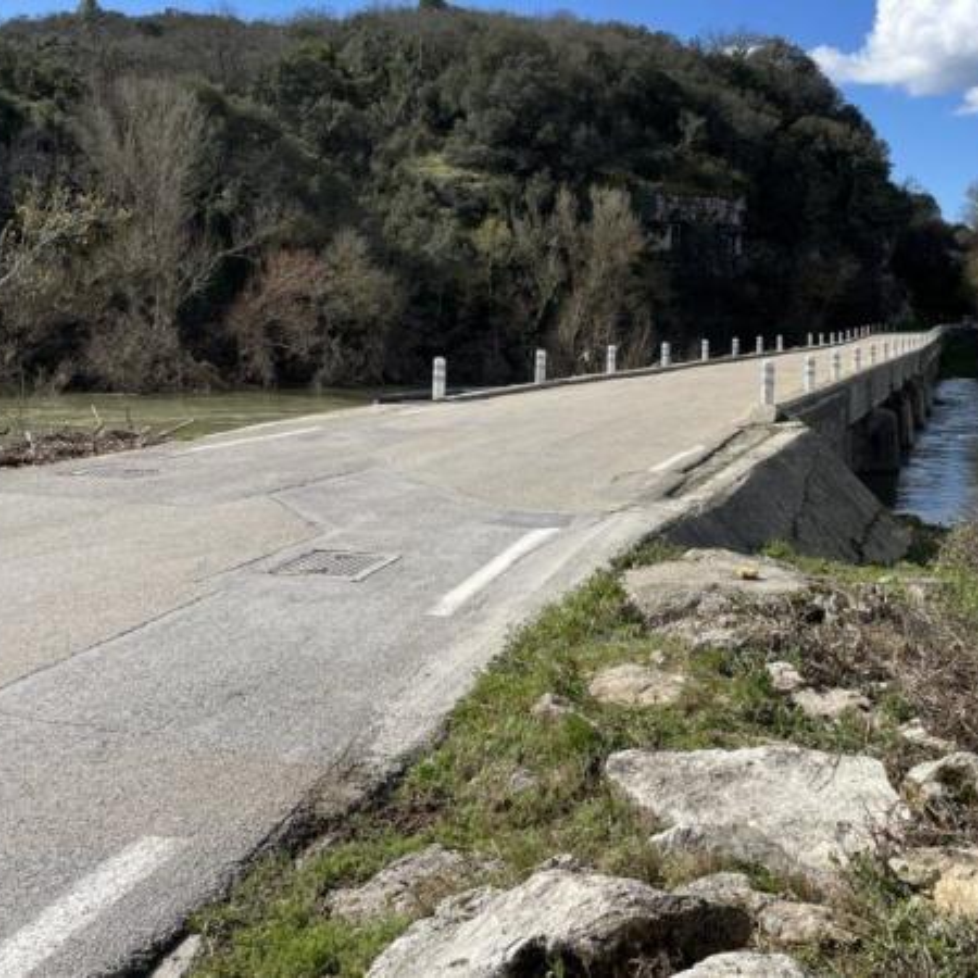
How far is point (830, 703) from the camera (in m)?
5.29
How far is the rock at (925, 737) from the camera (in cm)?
478.1
